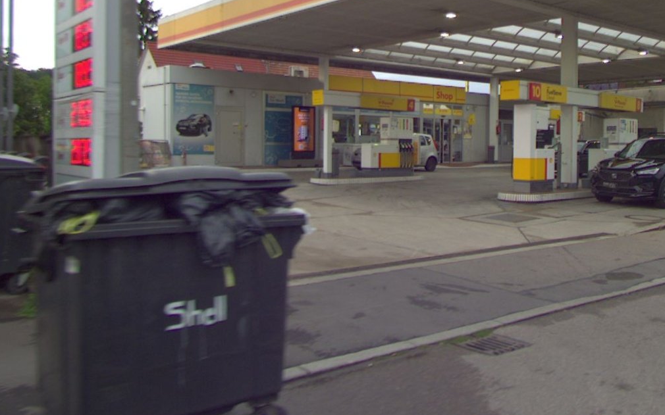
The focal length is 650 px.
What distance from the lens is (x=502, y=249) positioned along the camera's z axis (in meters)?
9.68

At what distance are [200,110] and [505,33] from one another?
11.4 metres

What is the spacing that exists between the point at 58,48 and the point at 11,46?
1.61 meters

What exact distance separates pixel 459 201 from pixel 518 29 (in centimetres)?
970

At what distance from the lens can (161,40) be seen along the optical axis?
24.1 m

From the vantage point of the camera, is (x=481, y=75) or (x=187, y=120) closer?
(x=187, y=120)

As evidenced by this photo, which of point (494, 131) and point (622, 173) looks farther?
point (494, 131)

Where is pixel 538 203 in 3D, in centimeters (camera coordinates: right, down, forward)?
(494, -8, 1534)

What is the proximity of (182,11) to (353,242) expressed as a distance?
50.4 ft

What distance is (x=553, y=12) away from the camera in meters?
17.1

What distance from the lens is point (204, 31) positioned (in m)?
21.3

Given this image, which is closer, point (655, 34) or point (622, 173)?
point (622, 173)

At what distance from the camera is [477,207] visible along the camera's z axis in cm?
1468

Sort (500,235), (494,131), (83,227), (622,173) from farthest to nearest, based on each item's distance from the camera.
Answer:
(494,131), (622,173), (500,235), (83,227)

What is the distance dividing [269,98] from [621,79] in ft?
64.9

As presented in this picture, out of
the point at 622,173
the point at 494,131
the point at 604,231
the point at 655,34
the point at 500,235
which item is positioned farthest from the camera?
the point at 494,131

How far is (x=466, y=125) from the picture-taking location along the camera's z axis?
32.8m

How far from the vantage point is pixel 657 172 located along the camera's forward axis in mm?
14688

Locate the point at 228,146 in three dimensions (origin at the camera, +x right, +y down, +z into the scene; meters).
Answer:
(-3.87, -2.21, 24.94)

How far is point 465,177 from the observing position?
2264 centimetres

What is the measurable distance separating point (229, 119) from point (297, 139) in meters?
2.81

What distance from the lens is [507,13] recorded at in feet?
58.9

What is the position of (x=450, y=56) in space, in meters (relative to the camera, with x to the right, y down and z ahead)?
(5.09, -6.26, 27.60)
